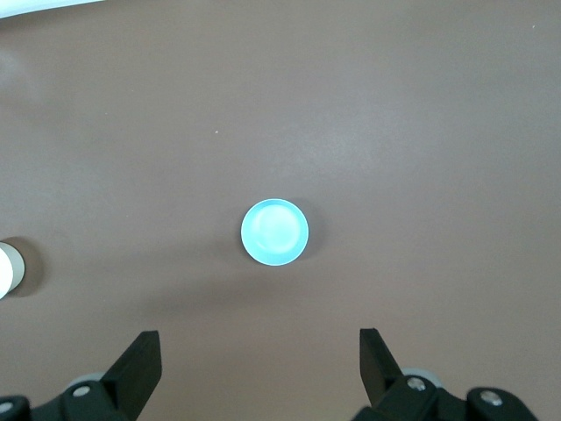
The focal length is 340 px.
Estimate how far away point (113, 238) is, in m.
0.658
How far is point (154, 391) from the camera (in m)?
0.680
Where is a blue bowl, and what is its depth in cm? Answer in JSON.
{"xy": [275, 231], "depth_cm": 64.4}
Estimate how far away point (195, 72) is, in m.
0.629
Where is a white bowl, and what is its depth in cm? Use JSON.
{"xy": [10, 270], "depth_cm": 61.8}
